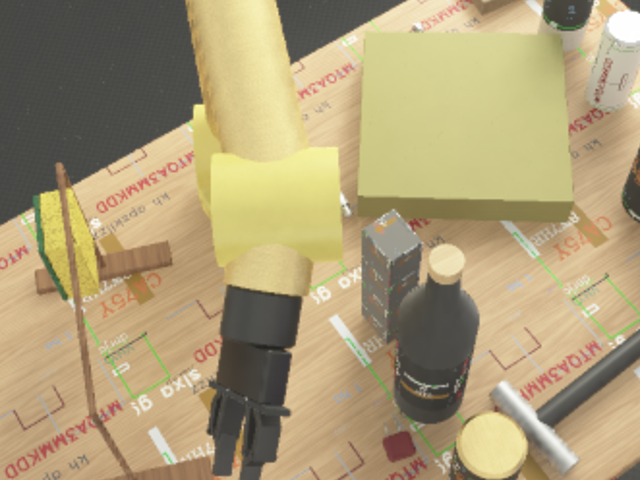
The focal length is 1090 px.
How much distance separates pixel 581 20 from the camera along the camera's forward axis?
1.36 m

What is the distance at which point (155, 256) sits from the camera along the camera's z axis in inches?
50.13

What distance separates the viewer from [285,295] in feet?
2.97

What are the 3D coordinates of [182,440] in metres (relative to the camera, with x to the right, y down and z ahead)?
(-0.148, 0.215, 1.176)

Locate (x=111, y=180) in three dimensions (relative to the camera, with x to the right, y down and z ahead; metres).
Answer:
(-0.258, -0.073, 1.341)

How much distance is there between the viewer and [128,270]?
1266mm

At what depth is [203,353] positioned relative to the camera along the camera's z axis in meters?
1.23

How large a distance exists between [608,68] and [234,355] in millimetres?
621

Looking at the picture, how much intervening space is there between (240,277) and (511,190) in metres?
0.47

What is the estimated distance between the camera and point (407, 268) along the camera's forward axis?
42.84 inches

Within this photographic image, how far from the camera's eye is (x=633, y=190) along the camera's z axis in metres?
1.25

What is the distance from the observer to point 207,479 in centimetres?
114.3

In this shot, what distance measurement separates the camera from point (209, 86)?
93.8 cm

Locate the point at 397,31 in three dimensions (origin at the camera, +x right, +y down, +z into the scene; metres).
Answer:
(0.097, -0.262, 1.378)
